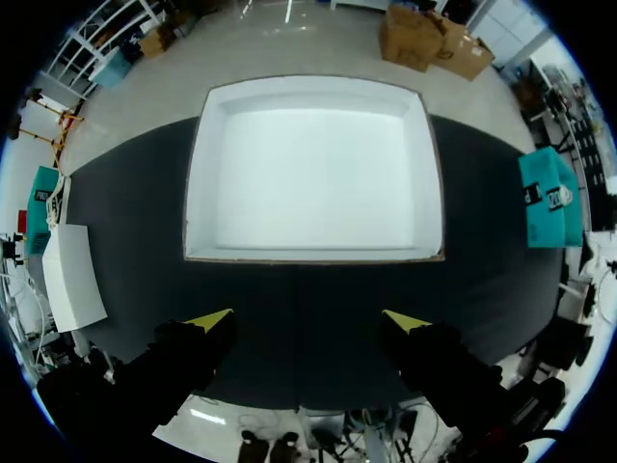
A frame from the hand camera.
- the surface at <259, 109> distance from viewpoint: 34 cm
- the surface at <414, 181> camera distance: 34 cm
- depth to the surface at <284, 271>: 35 cm
- range to the surface at <362, 128>: 35 cm
- depth offset the surface at <162, 114> relative to the surface at <444, 305>: 10 cm
- the surface at <165, 131> distance to camera: 36 cm
- dist the surface at <284, 271> to the surface at <165, 131>: 44 cm
